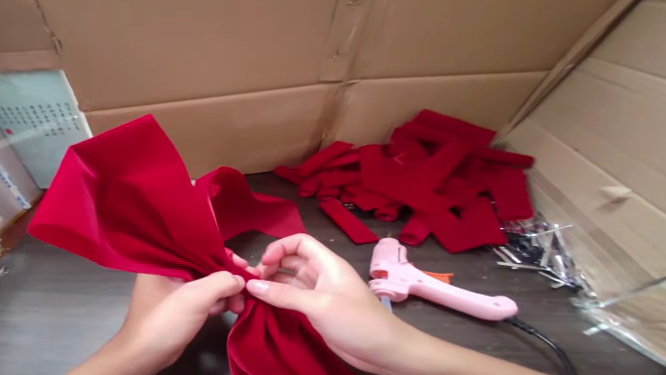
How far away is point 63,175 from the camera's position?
0.439 feet

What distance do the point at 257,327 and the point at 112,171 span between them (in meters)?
0.173

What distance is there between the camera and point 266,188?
0.540 metres

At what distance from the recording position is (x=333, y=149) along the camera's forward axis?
0.556m

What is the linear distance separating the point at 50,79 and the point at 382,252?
47.9cm

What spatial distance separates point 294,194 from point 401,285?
0.243 meters

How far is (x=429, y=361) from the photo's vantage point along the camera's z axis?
0.204 m

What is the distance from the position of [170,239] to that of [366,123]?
456 mm

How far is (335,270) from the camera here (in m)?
0.233

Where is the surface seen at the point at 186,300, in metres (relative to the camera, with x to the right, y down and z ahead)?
(-0.080, 0.089, 0.169)

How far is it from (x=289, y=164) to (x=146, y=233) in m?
0.417

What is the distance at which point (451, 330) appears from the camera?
33.0cm

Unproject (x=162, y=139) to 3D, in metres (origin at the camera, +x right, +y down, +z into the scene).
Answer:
(-0.095, -0.041, 0.178)

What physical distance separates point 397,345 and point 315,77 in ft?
1.401

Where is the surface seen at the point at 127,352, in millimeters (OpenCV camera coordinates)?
(-110, 128, 145)

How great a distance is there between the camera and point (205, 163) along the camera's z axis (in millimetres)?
503

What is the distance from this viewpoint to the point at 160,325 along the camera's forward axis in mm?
156

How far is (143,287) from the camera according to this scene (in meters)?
0.179
